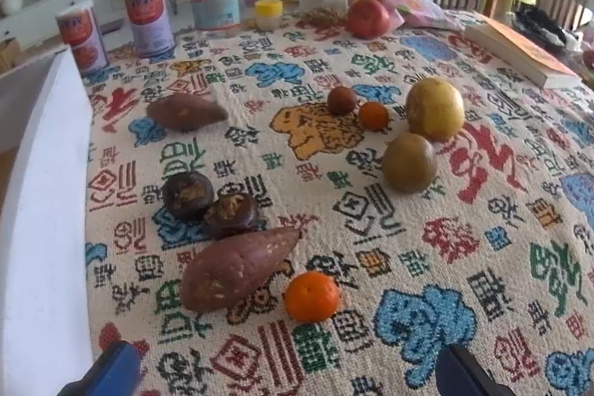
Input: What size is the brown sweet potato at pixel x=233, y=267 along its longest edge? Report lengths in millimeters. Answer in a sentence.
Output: The true length of the brown sweet potato at pixel x=233, y=267, not its pixel size, is 91 mm.
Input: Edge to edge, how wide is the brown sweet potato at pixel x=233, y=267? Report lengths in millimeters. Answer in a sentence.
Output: In reality, the brown sweet potato at pixel x=233, y=267 is 37 mm wide.
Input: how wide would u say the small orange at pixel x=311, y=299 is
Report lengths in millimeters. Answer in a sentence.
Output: To fit around the small orange at pixel x=311, y=299, the fingers should spread 34 mm.
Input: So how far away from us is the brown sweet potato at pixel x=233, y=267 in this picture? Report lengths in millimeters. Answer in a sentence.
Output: Along the camera's viewing axis, the brown sweet potato at pixel x=233, y=267 is 214 mm out.
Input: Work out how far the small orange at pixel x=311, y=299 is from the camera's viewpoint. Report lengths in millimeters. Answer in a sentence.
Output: From the lens, the small orange at pixel x=311, y=299 is about 215 mm away.
